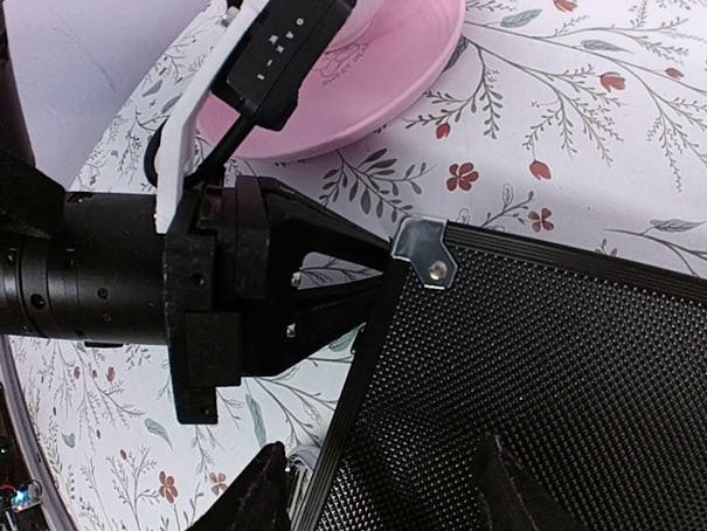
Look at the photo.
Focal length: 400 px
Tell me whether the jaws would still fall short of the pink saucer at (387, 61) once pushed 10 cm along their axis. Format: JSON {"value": true}
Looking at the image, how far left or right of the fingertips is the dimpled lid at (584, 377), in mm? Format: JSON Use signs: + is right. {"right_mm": 53}
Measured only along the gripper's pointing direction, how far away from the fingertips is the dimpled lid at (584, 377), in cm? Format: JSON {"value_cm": 0.6}
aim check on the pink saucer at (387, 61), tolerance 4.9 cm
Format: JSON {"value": false}
